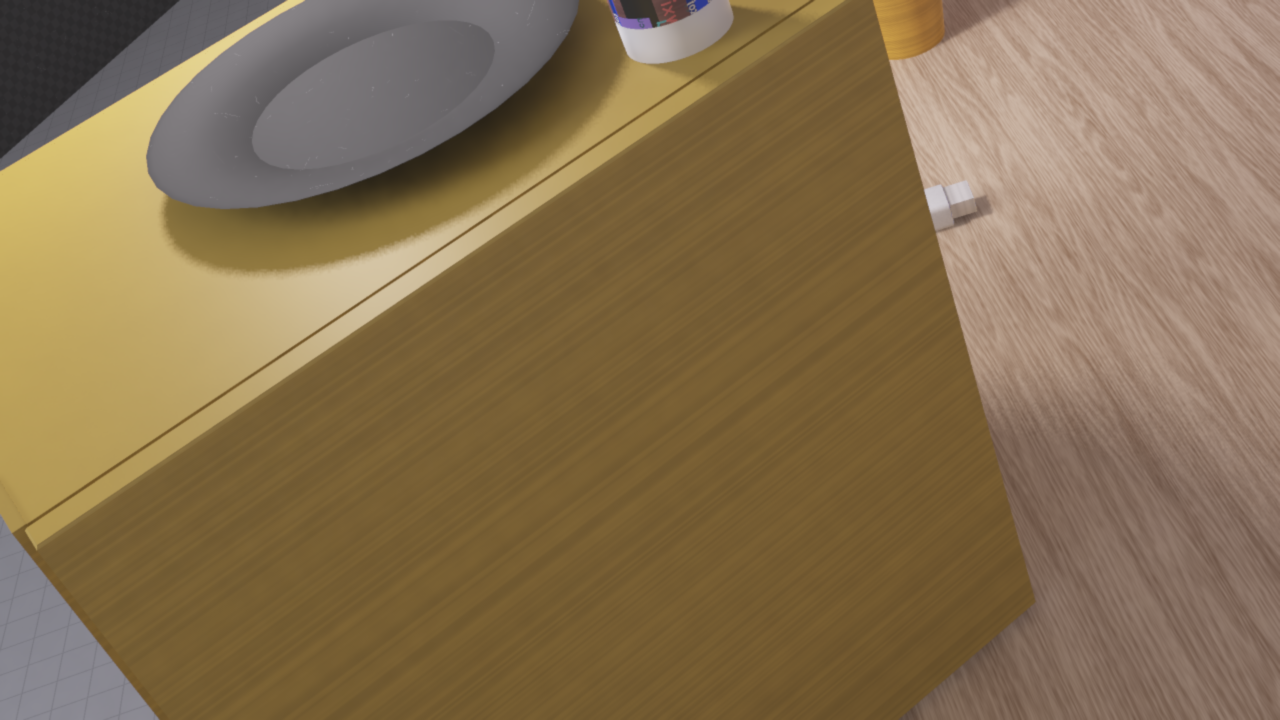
Operator: Does the camera see the plate at (345, 94) from a shorter distance than pixel (30, 103)?
A) No B) Yes
Robot: B
Operator: What distance is pixel (730, 214) from the camera at?
A) 0.618 meters B) 0.380 meters C) 1.005 meters D) 1.636 meters
Robot: A
Operator: Report the depth value at pixel (781, 671).
A) 0.359 meters B) 0.730 meters
Robot: B
Operator: In this picture, how far from the camera is pixel (722, 648)?
A) 1.410 meters B) 0.996 meters C) 0.703 meters D) 1.995 meters
Robot: C
Operator: camera to pixel (936, 6) distance pls
A) 0.716 meters B) 1.242 meters
Robot: B
Operator: What is the Euclidean distance between pixel (722, 648) and the plate at (345, 94)?
A) 1.130 meters B) 0.562 meters C) 0.280 meters
Robot: C
Operator: How much distance separates the camera from pixel (1199, 631)?
A) 0.406 meters B) 0.777 meters
Robot: B
